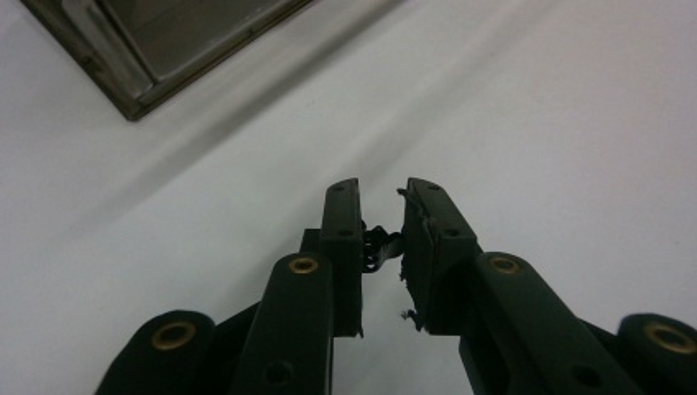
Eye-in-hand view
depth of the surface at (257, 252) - 151 mm
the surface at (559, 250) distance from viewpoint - 146 mm
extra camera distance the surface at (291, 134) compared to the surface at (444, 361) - 50 mm
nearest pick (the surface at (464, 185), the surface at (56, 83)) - the surface at (464, 185)
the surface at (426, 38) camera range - 205 mm
